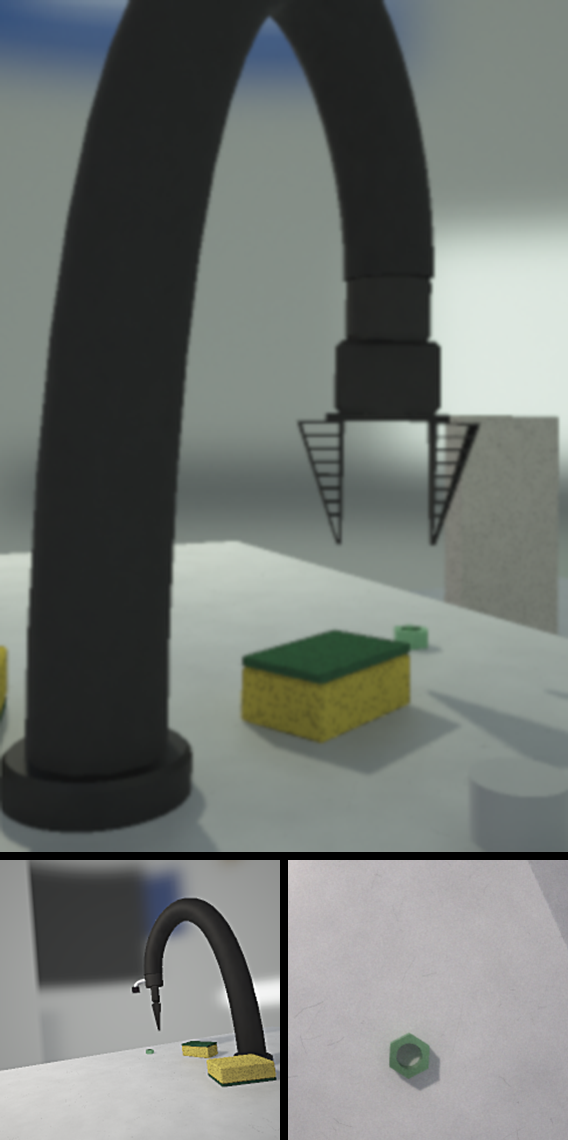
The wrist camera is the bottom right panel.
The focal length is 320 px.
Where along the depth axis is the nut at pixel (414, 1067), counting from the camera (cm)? 20.9 centimeters
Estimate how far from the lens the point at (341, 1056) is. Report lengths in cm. 21.4 centimeters
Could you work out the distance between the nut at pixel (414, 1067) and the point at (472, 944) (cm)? 9.2 centimeters
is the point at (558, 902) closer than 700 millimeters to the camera no
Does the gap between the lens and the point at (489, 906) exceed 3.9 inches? yes
